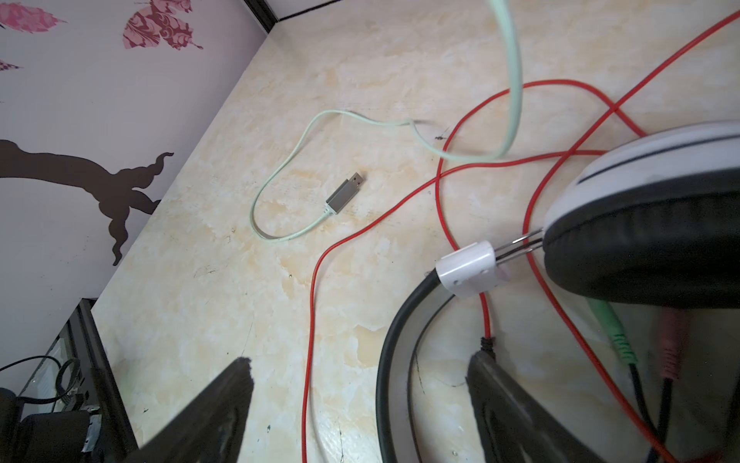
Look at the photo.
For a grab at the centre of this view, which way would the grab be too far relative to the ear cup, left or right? Left
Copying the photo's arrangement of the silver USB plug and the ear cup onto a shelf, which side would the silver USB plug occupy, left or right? Left
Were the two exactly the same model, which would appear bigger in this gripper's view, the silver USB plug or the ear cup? The ear cup
